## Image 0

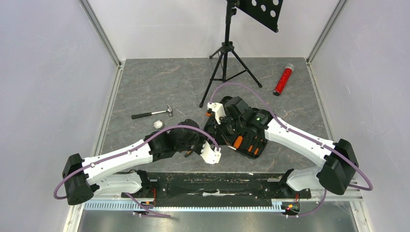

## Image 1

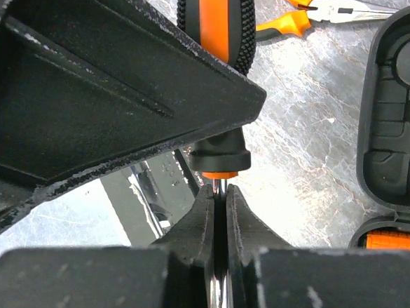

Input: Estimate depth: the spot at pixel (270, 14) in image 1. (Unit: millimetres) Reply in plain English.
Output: The spot at pixel (270, 14) in image 1 is at a depth of 264 mm.
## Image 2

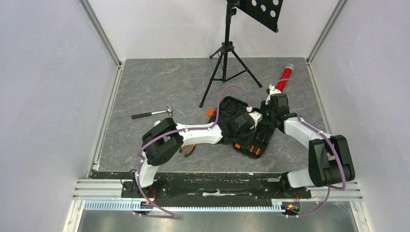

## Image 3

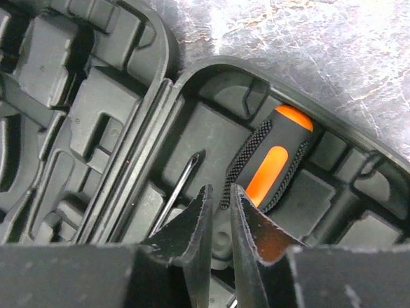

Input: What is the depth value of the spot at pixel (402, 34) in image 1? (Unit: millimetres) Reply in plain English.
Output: From the lens, the spot at pixel (402, 34) in image 1 is about 206 mm away.
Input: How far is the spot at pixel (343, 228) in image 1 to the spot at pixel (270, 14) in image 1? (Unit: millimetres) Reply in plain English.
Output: The real-world distance between the spot at pixel (343, 228) in image 1 and the spot at pixel (270, 14) in image 1 is approximately 200 mm.
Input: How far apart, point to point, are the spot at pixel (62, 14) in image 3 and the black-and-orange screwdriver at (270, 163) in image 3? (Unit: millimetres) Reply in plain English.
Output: Going straight from the spot at pixel (62, 14) in image 3 to the black-and-orange screwdriver at (270, 163) in image 3 covers 165 mm.
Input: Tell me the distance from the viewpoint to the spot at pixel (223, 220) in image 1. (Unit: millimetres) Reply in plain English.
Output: Along the camera's viewing axis, the spot at pixel (223, 220) in image 1 is 106 mm out.
